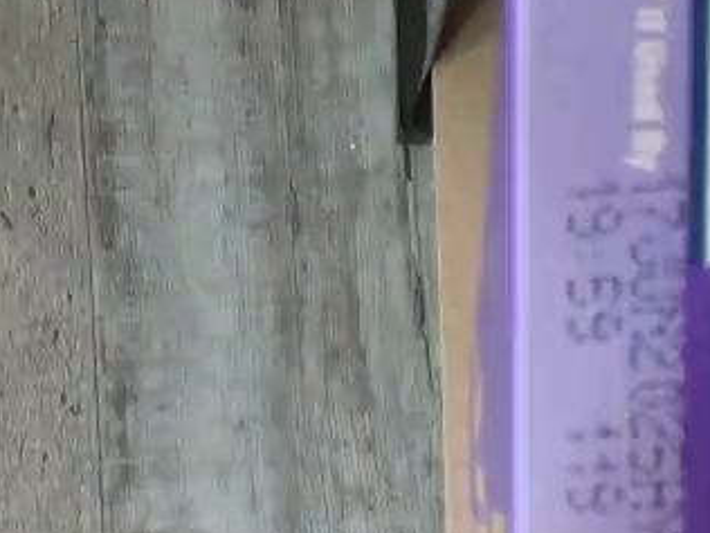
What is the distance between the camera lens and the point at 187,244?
1.211ft

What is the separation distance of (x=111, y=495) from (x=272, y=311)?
0.218ft

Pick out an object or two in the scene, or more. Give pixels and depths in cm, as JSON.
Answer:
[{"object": "grey plank floor", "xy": [19, 354], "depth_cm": 36.6}]

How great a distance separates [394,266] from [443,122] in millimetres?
79

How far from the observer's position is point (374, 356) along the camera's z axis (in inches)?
14.51

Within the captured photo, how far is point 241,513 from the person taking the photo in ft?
1.198

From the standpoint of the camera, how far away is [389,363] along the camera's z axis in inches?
14.52

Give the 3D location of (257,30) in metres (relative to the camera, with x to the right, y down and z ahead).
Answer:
(-0.026, -0.064, 0.373)

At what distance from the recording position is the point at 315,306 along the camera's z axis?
36.9cm

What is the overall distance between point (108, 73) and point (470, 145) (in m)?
0.121

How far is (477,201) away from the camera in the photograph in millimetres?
294

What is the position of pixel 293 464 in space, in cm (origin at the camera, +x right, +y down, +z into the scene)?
(-1.7, 5.4, 36.6)

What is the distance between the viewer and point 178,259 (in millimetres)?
369

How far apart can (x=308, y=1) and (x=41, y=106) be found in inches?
3.05

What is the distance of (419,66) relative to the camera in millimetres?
344
